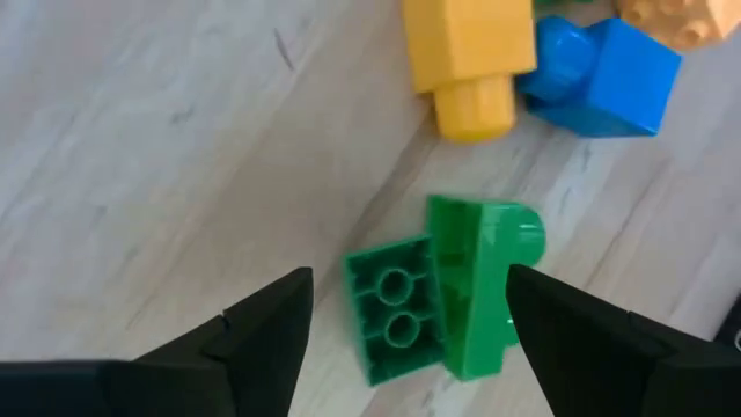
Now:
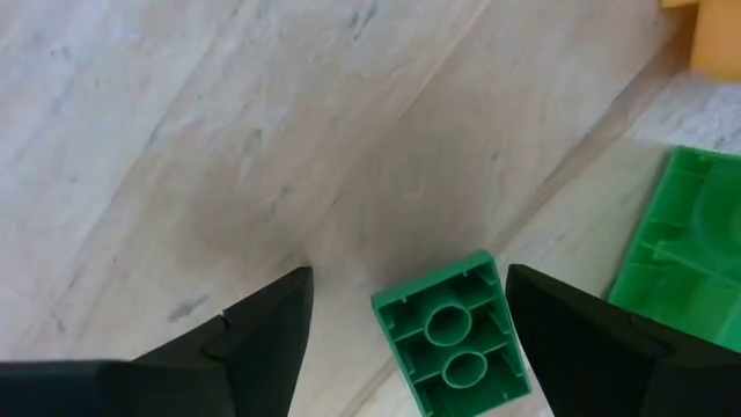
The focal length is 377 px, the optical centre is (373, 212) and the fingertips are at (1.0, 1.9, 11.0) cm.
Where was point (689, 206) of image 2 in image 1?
[460, 237]
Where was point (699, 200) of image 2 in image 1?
[466, 233]
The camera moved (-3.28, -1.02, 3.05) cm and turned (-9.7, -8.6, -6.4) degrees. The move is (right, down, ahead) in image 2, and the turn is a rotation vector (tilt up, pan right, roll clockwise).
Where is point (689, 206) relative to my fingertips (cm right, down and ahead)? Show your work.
Match in image 1: (460, 237)
Lens distortion: small
Without the rotation = (460, 237) rotated by (9.7, 8.6, 6.4) degrees = (522, 186)
Disparity in x = 522 - 689 = -167 px
Pixels from centre = 522 - 373 = 149 px
Depth = (focal length * move right - pixels from centre * move ahead) / disparity = (377 * (-3.28) - 149 * 3.05) / (-167) = (-1236.56 - 454.45) / (-167) = -1691.01 / (-167) = 10.1 cm
Right of the camera = (x - centre x) * depth / focal length = (689 - 373) * 10.1 / 377 = 8.5 cm
Down from the camera = (y - centre y) * depth / focal length = (206 - 212) * 10.1 / 377 = -0.2 cm
Offset = (right, down, depth) - fingertips = (8.5, -0.2, 10.1) - (1.0, 1.9, 11.0) = (7.5, -2.1, -0.9) cm
Between the fingers? no
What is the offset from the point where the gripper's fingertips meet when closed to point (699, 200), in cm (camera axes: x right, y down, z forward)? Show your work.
Match in image 1: (466, 233)
Lens distortion: small
Without the rotation = (466, 233) rotated by (9.7, 8.6, 6.4) degrees = (530, 183)
Disparity in x = 530 - 699 = -169 px
Pixels from centre = 530 - 373 = 157 px
Depth = (focal length * move right - pixels from centre * move ahead) / disparity = (377 * (-3.28) - 157 * 3.05) / (-169) = (-1236.56 - 478.85) / (-169) = -1715.41 / (-169) = 10.2 cm
Right of the camera ≈ 9.0 cm
Down from the camera ≈ -0.3 cm
Offset = (right, down, depth) - fingertips = (9.0, -0.3, 10.2) - (1.0, 1.9, 11.0) = (8.0, -2.2, -0.8) cm
Between the fingers? no
